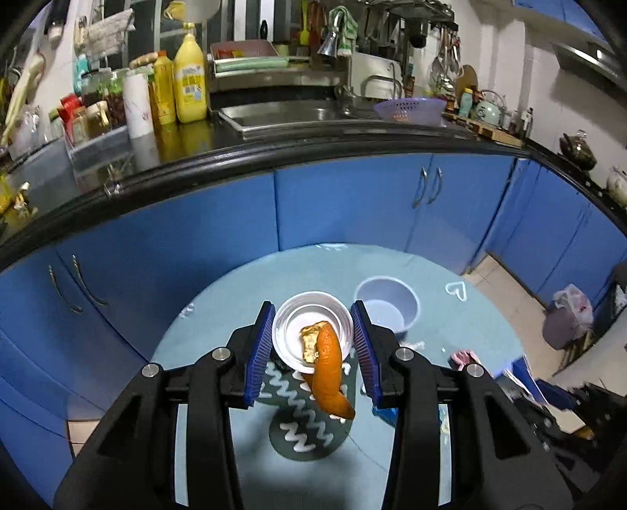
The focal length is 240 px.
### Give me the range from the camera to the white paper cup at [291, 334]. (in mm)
120 millimetres or so.

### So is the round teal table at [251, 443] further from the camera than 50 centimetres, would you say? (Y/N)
N

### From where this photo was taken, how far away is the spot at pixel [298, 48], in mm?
The depth is 624 millimetres.

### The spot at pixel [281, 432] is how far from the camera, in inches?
8.0 inches, roughly.

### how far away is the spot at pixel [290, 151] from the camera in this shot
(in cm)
Around 32.6 centimetres.

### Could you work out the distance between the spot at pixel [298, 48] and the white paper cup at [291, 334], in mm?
Just about 907 millimetres.

